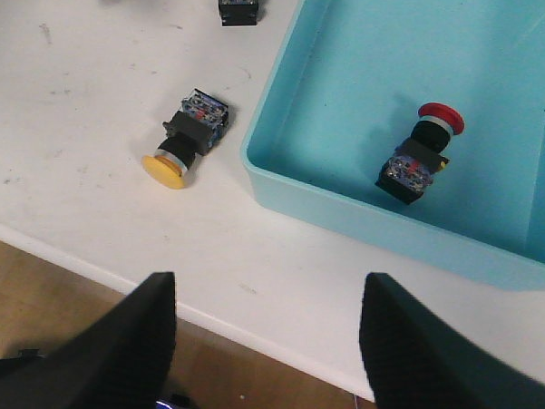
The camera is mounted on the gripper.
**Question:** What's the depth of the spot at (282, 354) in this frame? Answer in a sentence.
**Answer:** The spot at (282, 354) appears at a camera distance of 34.4 cm.

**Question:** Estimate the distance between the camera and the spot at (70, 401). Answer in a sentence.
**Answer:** Looking through the camera, the spot at (70, 401) is about 6.1 cm away.

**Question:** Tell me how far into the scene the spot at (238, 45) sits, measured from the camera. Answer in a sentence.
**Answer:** The camera's distance to the spot at (238, 45) comes out to 41.2 cm.

